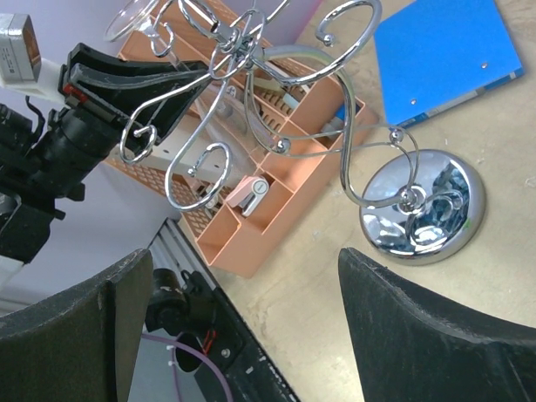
How far to the side of the end effector does the rack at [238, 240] lie? [meters] Tell me briefly. Answer: That's 0.015m to the left.
How far should the end effector advance along its axis to be level with the rack? [meters] Tell me briefly. Answer: Roughly 0.245m ahead of the tips.
